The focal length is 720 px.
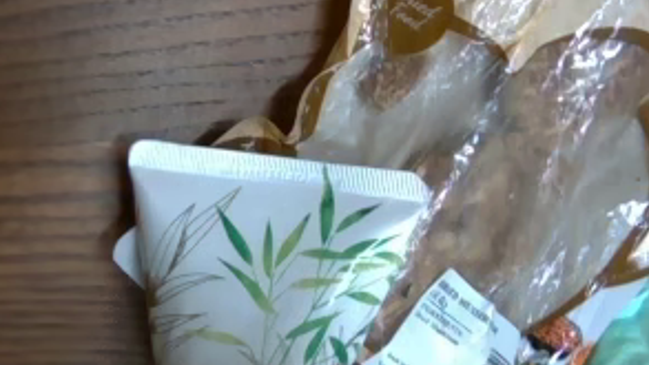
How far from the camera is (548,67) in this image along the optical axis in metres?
0.228

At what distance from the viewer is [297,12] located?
0.225 meters

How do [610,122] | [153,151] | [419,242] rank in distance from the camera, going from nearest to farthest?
[153,151] < [419,242] < [610,122]

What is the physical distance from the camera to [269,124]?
0.688 feet

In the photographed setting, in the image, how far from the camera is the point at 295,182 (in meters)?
0.191

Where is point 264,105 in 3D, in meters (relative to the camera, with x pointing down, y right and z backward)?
(-0.024, -0.019, -0.224)

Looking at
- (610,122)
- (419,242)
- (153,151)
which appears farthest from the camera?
(610,122)

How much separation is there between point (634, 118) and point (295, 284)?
12.8 centimetres

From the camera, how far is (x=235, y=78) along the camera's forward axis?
0.723 ft

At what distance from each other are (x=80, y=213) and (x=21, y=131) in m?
0.029

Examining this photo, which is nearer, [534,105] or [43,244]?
[43,244]

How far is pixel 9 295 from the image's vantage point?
20.3 centimetres

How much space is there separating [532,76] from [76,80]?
13.5 centimetres

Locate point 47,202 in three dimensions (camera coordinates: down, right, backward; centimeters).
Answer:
(0.6, -8.2, -20.4)

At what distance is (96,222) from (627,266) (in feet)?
0.560

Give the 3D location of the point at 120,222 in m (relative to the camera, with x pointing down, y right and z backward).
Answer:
(0.012, -0.062, -0.212)

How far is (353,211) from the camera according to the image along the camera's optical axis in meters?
0.193

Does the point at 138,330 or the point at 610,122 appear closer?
the point at 138,330

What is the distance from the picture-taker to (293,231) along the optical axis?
19.0cm

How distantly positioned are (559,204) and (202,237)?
11.6 centimetres

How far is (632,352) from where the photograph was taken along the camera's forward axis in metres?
0.254

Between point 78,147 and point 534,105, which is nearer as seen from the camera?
point 78,147

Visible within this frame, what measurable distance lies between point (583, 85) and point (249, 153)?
0.360ft
